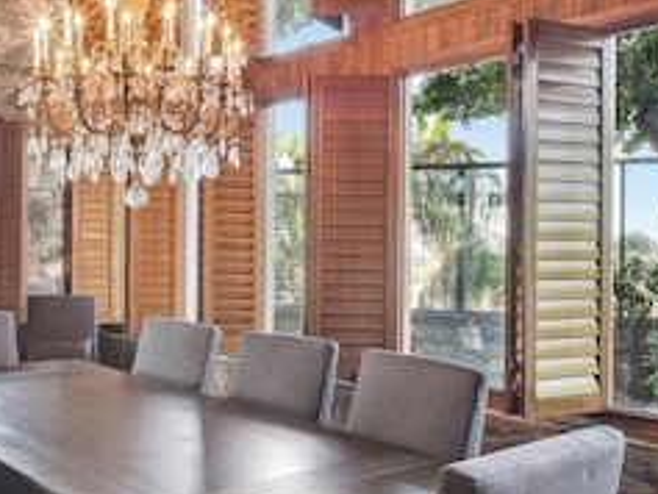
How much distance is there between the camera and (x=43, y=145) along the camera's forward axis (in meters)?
2.92

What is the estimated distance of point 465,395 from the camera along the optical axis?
7.92 ft

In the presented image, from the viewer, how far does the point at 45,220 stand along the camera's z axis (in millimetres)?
5425

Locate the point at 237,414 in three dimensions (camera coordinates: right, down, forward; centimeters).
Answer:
(-33, 57, 274)

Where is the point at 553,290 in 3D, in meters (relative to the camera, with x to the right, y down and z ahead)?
(0.81, 0.16, 3.17)

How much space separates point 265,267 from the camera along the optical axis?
182 inches

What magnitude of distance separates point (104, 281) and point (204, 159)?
3020mm

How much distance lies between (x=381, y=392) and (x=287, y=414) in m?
0.38

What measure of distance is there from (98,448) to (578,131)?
218 cm

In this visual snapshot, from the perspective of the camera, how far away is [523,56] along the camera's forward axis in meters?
3.18

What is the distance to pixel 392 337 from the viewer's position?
3.94 meters

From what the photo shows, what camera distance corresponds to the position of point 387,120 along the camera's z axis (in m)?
3.98

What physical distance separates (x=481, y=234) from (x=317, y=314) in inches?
33.8

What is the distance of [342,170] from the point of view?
13.0 ft

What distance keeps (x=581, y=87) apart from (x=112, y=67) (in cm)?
182

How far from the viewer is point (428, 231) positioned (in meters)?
4.06

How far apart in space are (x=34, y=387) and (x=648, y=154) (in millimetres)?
2708

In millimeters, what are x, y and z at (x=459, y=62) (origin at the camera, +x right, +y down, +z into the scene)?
(550, -820, 3695)
